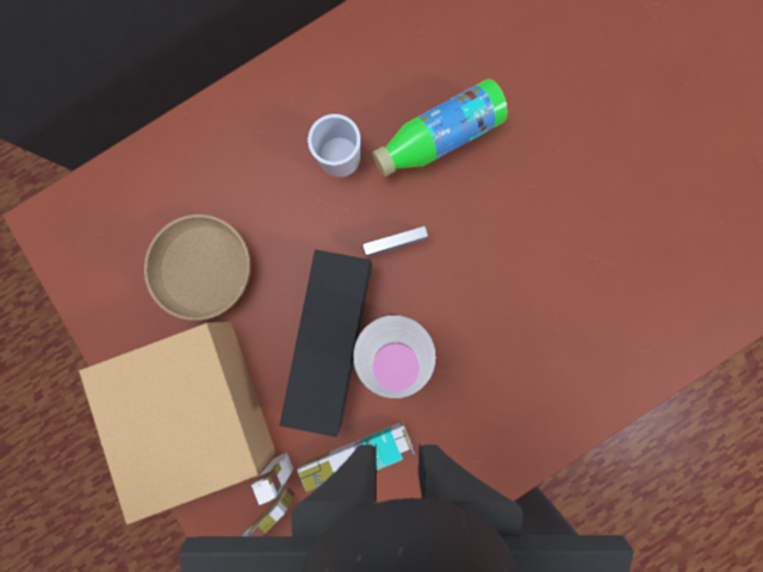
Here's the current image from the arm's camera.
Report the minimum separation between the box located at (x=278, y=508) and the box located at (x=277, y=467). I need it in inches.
0.6 in

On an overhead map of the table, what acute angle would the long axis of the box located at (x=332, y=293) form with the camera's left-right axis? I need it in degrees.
79 degrees

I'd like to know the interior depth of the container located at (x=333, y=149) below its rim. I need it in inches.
1.7 in

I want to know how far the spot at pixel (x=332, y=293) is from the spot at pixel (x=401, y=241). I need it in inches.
3.8 in

